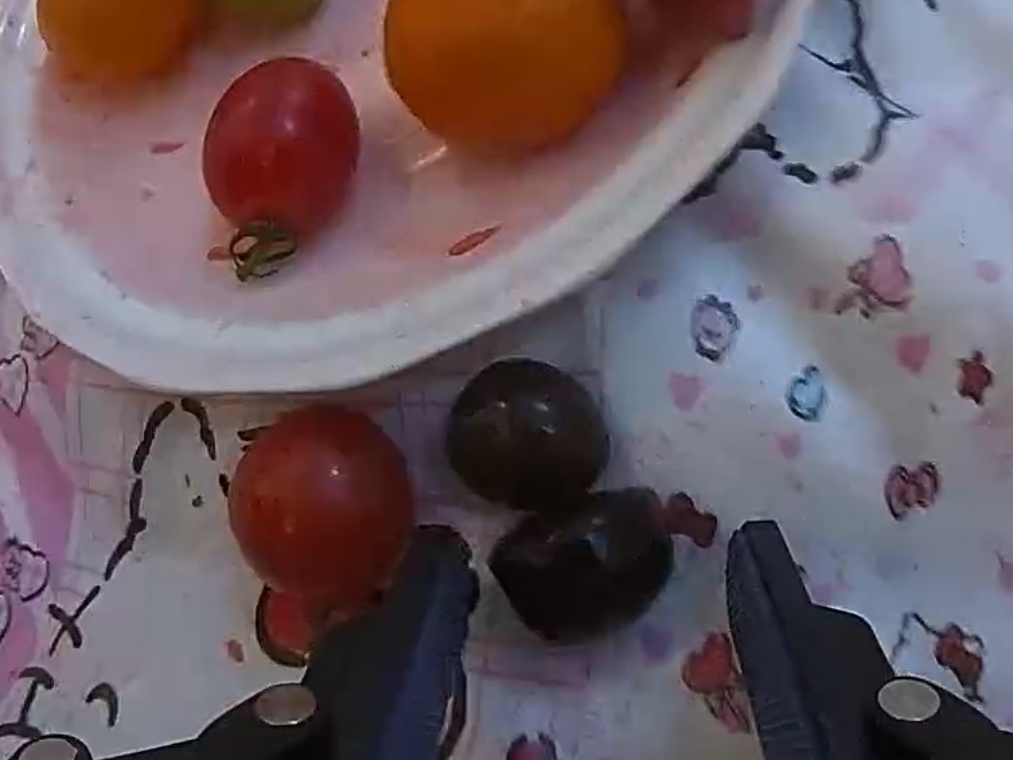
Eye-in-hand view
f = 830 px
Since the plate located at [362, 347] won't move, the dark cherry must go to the left in the image to meet it.
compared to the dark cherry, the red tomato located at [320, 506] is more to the left in this shot.
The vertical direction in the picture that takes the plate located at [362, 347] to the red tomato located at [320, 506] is down.
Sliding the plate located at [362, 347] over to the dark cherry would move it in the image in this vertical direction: down.
